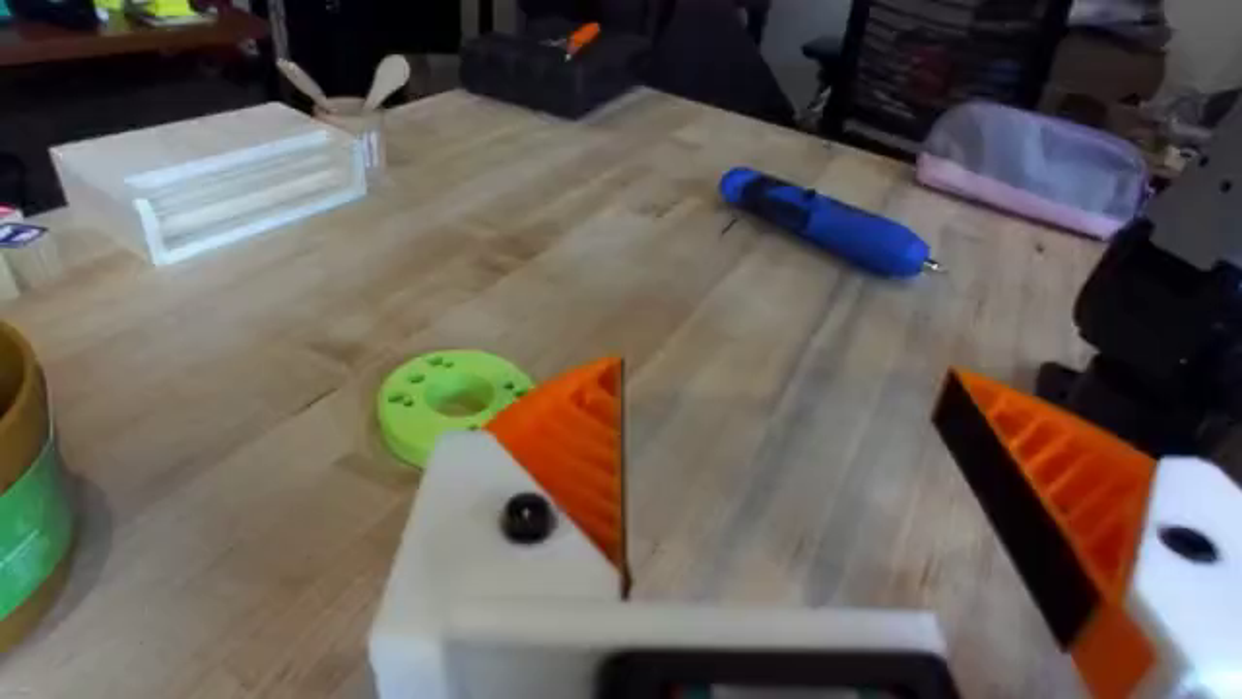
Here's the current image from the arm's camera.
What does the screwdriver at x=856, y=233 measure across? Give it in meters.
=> 0.043 meters
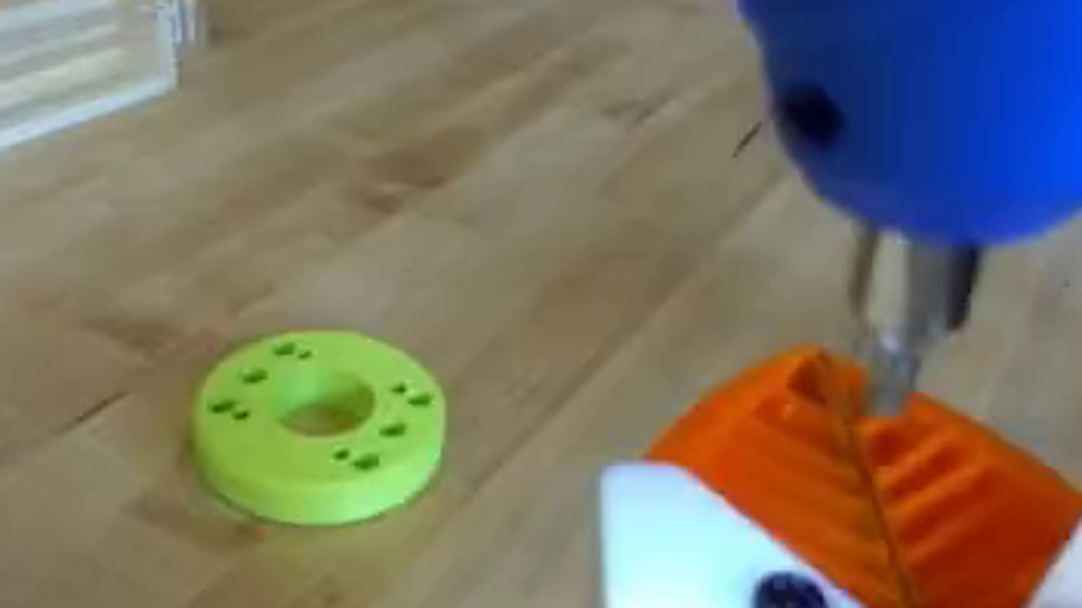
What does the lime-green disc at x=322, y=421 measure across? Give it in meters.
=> 0.088 meters
